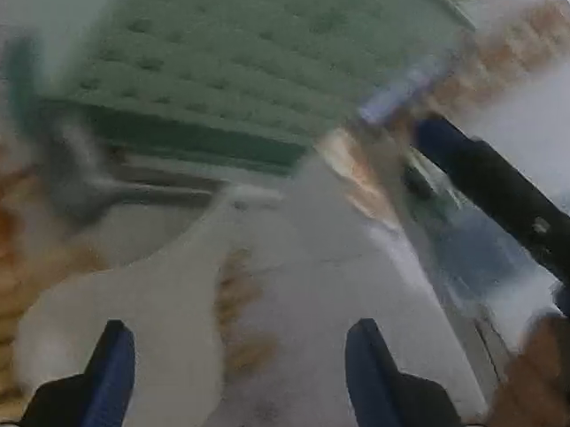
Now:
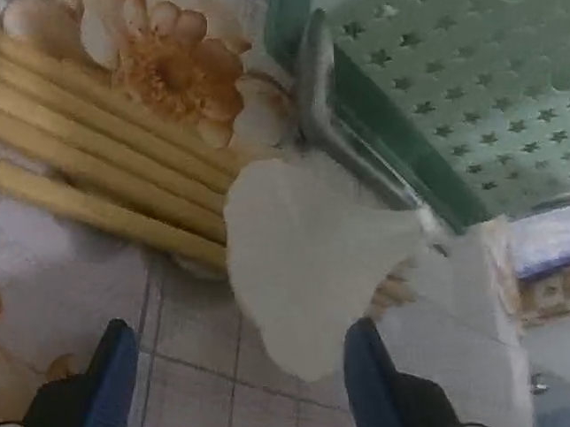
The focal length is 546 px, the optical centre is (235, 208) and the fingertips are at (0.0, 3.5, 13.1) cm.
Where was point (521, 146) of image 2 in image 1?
[309, 89]
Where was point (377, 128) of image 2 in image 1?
[160, 142]
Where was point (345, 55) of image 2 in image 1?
[95, 106]
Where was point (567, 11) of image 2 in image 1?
out of view
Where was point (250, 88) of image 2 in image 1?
[18, 197]
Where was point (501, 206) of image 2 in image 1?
[317, 137]
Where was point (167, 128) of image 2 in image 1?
out of view
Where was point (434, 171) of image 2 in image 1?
[235, 145]
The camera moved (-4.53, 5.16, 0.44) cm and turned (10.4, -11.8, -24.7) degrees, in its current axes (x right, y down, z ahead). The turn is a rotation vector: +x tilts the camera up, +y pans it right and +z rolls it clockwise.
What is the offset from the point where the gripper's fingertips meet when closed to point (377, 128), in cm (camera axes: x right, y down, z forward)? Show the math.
In image 1: (160, 142)
Lens distortion: small
With the camera's turn undone = (160, 142) rotated by (-10.4, 11.8, 24.7) degrees = (283, 238)
Shift in y = 238 - 128 = 110 px
Pixels from centre = 238 - 208 = 30 px
Depth = (focal length * move down - pixels from centre * move ahead) / shift = (546 * 5.16 - 30 * 0.44) / 110 = (2817.36 - 13.2) / 110 = 2804.16 / 110 = 25.5 cm
Right of the camera ~ 6.9 cm
Down from the camera ~ -3.8 cm
From the fingertips = (right, down, depth) - fingertips = (6.9, -3.8, 25.5) - (0.0, 3.5, 13.1) = (6.9, -7.3, 12.4) cm
Between the fingers? no
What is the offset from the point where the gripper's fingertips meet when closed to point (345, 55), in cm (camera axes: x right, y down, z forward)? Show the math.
In image 1: (95, 106)
Lens distortion: small
With the camera's turn undone = (95, 106) rotated by (-10.4, 11.8, 24.7) degrees = (241, 182)
Shift in y = 182 - 55 = 127 px
Pixels from centre = 182 - 208 = -26 px
Depth = (focal length * move down - pixels from centre * move ahead) / shift = (546 * 5.16 - (-26) * 0.44) / 127 = (2817.36 - (-11.44)) / 127 = 2828.8 / 127 = 22.3 cm
Right of the camera ~ 4.7 cm
Down from the camera ~ -6.5 cm
From the fingertips = (right, down, depth) - fingertips = (4.7, -6.5, 22.3) - (0.0, 3.5, 13.1) = (4.7, -10.0, 9.2) cm
Between the fingers? no
